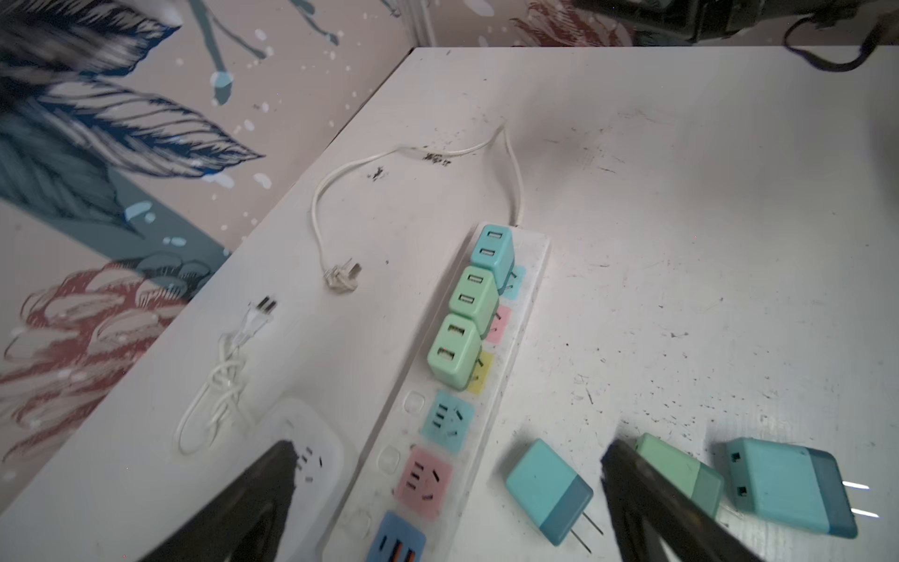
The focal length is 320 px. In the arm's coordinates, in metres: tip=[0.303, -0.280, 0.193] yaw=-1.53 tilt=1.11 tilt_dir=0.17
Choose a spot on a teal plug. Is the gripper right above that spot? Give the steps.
Teal plug: pixel (784, 478)
Where the gripper would land: (507, 493)
Gap right in the image ≈ 0.164 m
Gap up in the image ≈ 0.001 m
Image right, in the arm's axes = (cos(yaw), sin(yaw)) = (cos(-1.53), sin(-1.53)) = (0.041, -0.999)
Image up, in the arm's axes = (-sin(yaw), cos(yaw)) = (0.999, 0.041)
Move = gap right · image right + gap up · image up = 0.164 · (0.041, -0.999) + 0.001 · (0.999, 0.041) = (0.008, -0.164) m
Goal = tip + move = (0.303, -0.280) + (0.008, -0.164) = (0.311, -0.444) m
Distance to move = √(0.008² + (-0.164)²) = 0.164 m
Lined up (within 0.02 m)? 0.164 ≥ 0.02, so no
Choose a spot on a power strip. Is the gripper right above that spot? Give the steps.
Power strip: pixel (413, 463)
Where the gripper would land: (507, 493)
Gap right in the image ≈ -0.064 m
Gap up in the image ≈ 0.018 m
Image right, in the arm's axes = (cos(yaw), sin(yaw)) = (cos(-1.53), sin(-1.53)) = (0.041, -0.999)
Image up, in the arm's axes = (-sin(yaw), cos(yaw)) = (0.999, 0.041)
Move = gap right · image right + gap up · image up = -0.064 · (0.041, -0.999) + 0.018 · (0.999, 0.041) = (0.015, 0.065) m
Goal = tip + move = (0.303, -0.280) + (0.015, 0.065) = (0.318, -0.215) m
Distance to move = √(0.015² + 0.065²) = 0.067 m
Lined up (within 0.02 m)? 0.067 ≥ 0.02, so no
